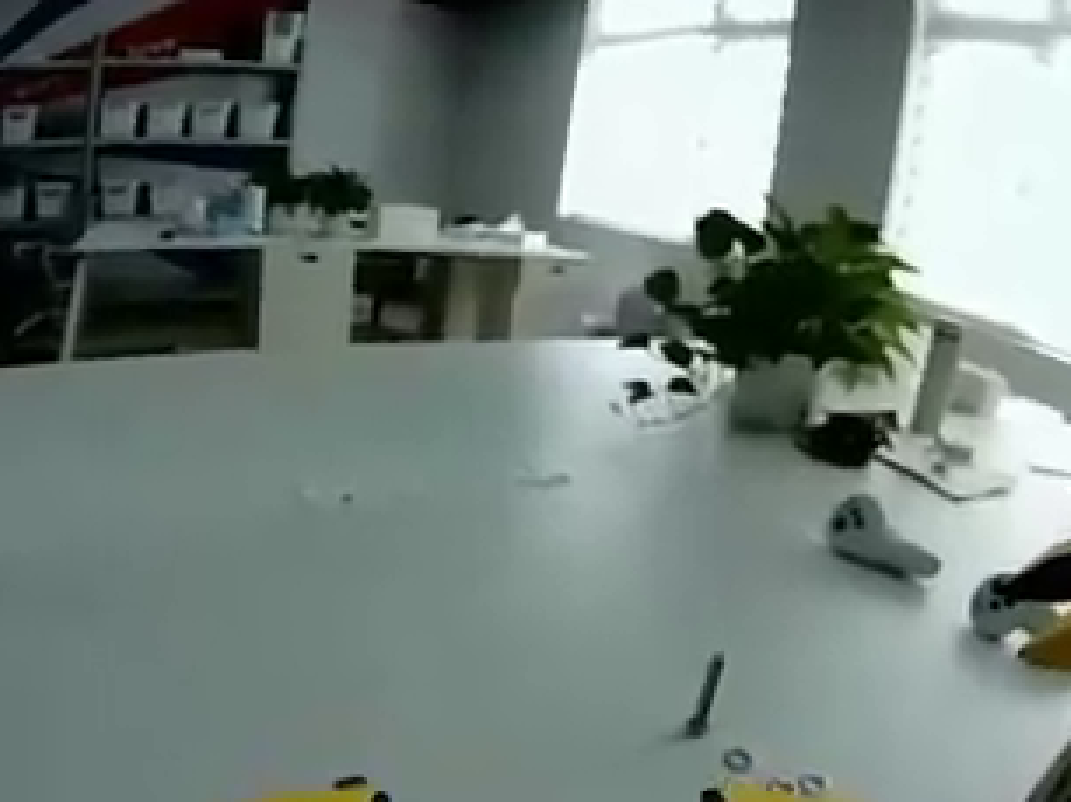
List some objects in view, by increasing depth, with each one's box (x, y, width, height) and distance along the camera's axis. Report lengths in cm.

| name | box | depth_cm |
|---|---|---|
| white VR controller | [826, 494, 116, 84] | 70.1 |
| green potted plant | [637, 207, 283, 224] | 100.6 |
| green potted plant | [308, 165, 66, 70] | 336.3 |
| green potted plant | [259, 168, 53, 67] | 339.3 |
| white desk | [60, 221, 528, 140] | 361.8 |

